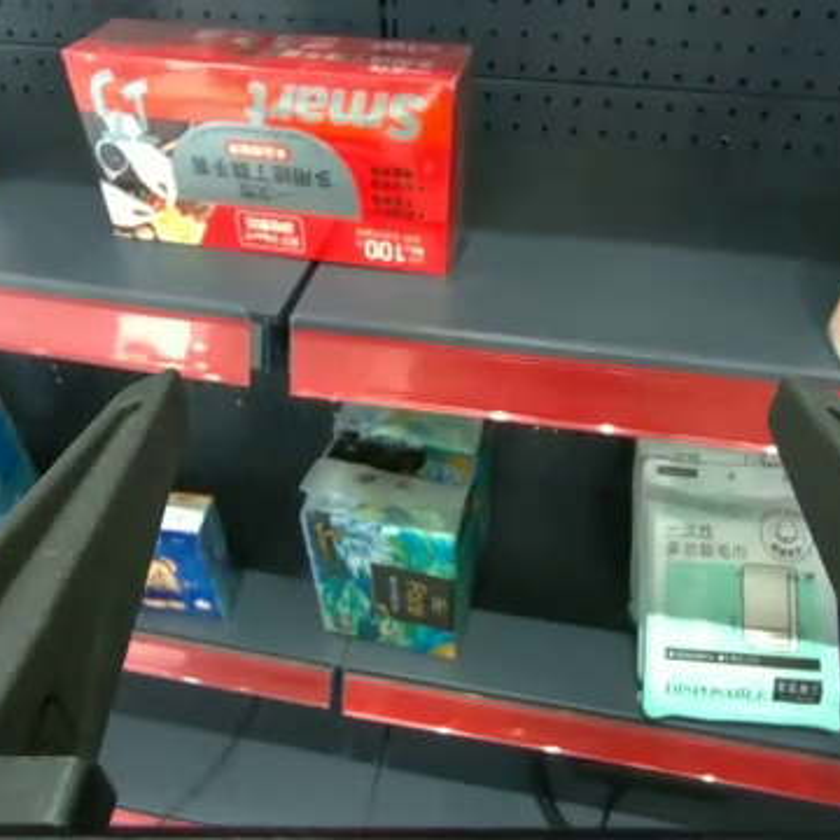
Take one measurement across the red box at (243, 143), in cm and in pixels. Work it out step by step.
Physical span ≈ 22.9 cm
Opposite edges: (88, 131), (460, 160)
Span in the image = √((460 − 88)² + (160 − 131)²) = 373 px
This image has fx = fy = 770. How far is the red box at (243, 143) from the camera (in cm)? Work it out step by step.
Depth = focal length × physical span / span in the image = 770 × 22.9 / 373 = 47.3 cm
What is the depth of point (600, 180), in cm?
59.0
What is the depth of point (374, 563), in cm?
63.8
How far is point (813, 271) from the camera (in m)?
0.499
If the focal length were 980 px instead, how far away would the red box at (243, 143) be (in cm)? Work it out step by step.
Depth = focal length × physical span / span in the image = 980 × 22.9 / 373 = 60.2 cm
